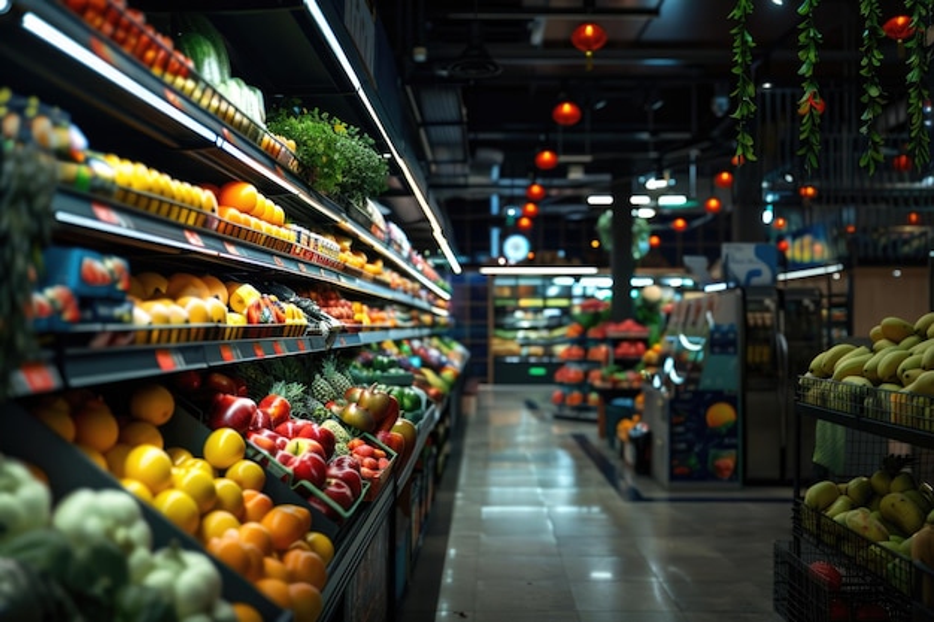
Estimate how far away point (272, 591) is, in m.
2.064
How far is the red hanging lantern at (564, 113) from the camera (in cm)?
879.7
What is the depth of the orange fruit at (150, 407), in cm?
248.0
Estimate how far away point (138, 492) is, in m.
2.064
